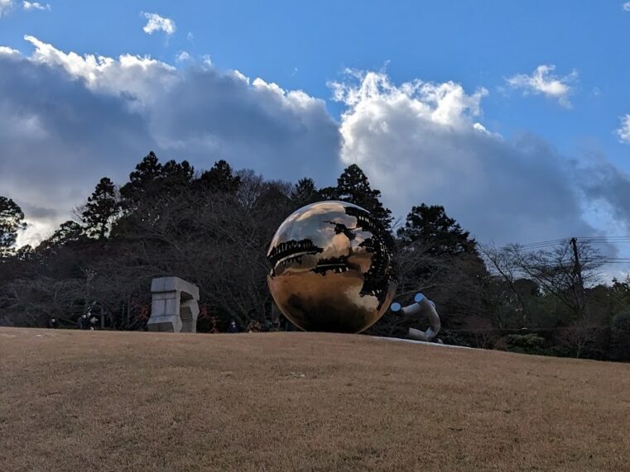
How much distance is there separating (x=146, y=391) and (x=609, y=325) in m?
23.1

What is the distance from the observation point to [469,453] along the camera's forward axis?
484cm

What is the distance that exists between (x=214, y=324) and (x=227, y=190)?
1118 centimetres

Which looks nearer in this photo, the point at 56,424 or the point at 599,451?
the point at 599,451

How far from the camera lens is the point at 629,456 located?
480 centimetres

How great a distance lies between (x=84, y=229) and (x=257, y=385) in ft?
142

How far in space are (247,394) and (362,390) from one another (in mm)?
1460

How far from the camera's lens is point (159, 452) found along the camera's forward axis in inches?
201

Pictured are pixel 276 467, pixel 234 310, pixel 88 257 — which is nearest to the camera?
pixel 276 467

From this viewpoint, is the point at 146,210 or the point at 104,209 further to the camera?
the point at 104,209

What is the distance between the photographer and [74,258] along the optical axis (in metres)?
42.0

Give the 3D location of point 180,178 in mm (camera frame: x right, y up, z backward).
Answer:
(-10560, 4531, -42954)

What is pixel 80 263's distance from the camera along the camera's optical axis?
137 feet

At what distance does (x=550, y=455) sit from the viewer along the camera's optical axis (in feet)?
15.7

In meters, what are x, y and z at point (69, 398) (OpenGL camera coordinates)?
(-3.19, -2.11, -7.05)

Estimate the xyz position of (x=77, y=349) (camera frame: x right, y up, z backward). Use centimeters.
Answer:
(-464, -222, -1060)

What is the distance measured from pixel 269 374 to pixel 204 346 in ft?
11.2

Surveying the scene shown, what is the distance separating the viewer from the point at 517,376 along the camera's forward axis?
366 inches

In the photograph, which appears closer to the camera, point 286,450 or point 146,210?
point 286,450

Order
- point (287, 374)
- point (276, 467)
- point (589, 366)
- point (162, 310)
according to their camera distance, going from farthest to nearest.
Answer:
point (162, 310)
point (589, 366)
point (287, 374)
point (276, 467)

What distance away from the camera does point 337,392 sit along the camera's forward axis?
7.03 m

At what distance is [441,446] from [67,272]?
42.5m

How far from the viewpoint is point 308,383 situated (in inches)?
301
